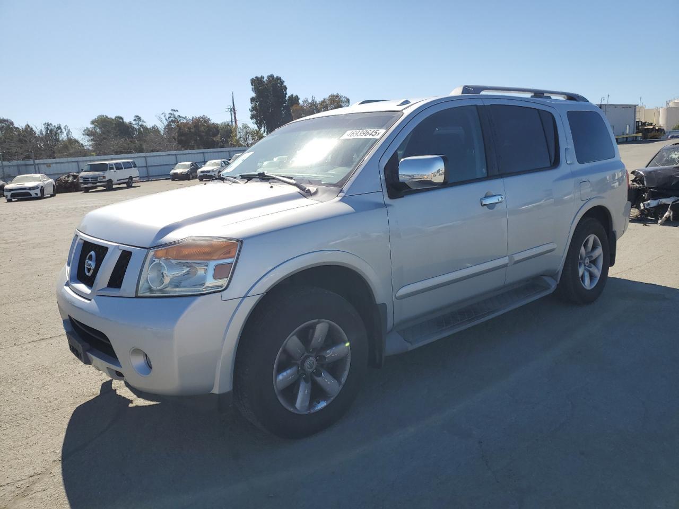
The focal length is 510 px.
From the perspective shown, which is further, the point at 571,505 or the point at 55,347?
the point at 55,347

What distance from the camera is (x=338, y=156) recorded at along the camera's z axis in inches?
135

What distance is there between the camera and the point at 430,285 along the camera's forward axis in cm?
344

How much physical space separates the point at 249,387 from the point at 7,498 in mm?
1309

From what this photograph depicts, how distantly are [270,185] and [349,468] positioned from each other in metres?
1.82

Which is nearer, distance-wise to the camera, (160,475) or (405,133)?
(160,475)

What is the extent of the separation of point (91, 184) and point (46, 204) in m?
9.93

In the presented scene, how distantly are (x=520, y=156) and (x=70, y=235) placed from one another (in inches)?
407

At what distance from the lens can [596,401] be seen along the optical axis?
10.7ft

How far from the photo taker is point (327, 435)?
2.99 meters

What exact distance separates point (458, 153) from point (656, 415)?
2105 millimetres

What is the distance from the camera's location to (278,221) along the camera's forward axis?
2758mm

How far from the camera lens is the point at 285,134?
4258mm

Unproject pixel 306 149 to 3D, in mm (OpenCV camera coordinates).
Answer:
(-242, -782, 3771)

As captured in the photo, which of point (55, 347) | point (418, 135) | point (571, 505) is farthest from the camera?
point (55, 347)

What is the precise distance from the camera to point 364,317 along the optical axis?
10.6ft

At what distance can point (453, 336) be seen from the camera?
443cm

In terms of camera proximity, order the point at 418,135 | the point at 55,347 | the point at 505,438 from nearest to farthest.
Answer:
1. the point at 505,438
2. the point at 418,135
3. the point at 55,347

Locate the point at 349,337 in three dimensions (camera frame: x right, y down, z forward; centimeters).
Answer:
(6, 49, 300)

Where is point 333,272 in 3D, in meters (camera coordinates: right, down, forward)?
(-0.04, 0.11, 3.09)

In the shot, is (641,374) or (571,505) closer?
(571,505)

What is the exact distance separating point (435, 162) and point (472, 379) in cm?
159

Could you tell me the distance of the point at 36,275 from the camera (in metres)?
7.34
